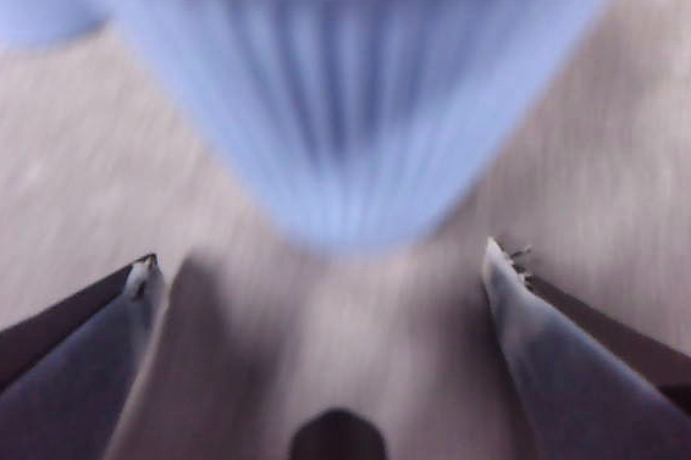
from the fingertips, is the cup at (344, 118) under 2 inches away
(Y/N) N.
